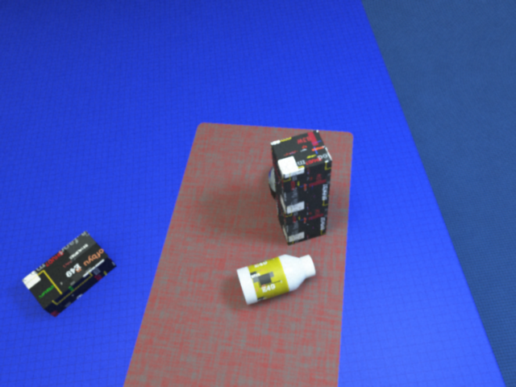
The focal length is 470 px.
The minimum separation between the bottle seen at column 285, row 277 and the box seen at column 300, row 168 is 2.9 centimeters.
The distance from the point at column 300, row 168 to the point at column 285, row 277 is 16.6 centimeters.
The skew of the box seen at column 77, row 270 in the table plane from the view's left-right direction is 44 deg.
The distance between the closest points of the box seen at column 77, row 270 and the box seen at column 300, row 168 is 25.8 centimeters.
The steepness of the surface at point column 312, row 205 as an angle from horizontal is 90 deg.
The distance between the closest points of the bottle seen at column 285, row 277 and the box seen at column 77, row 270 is 19.1 centimeters.
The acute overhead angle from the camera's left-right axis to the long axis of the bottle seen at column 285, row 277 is 17 deg.
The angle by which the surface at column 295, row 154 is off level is 0 deg.
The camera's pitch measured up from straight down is 33 deg.
